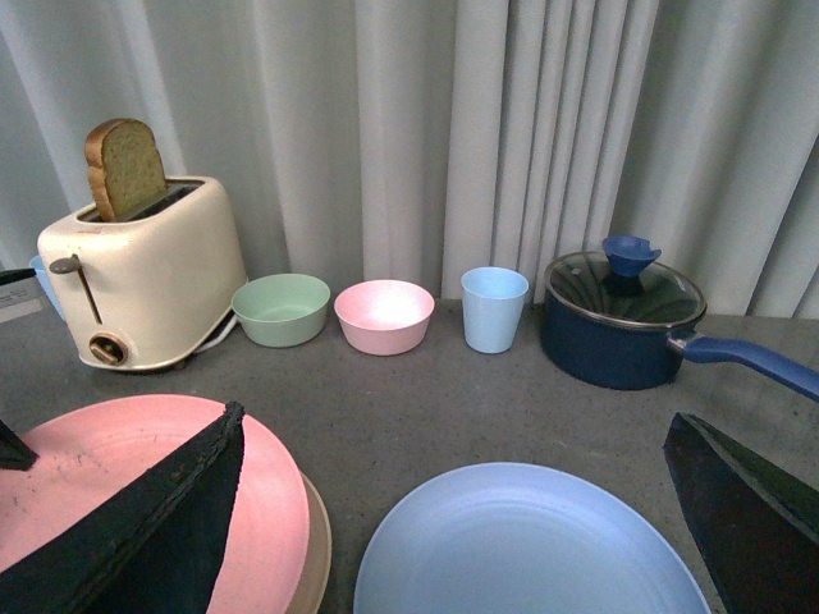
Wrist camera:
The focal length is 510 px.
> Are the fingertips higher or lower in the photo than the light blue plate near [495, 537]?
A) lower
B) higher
B
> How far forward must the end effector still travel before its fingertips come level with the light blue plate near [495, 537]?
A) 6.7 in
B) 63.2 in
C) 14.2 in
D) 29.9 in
A
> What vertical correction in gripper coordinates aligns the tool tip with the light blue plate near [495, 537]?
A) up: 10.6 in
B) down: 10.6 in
B
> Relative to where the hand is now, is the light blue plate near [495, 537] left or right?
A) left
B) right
B
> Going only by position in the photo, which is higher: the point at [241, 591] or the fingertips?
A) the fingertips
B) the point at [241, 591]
A
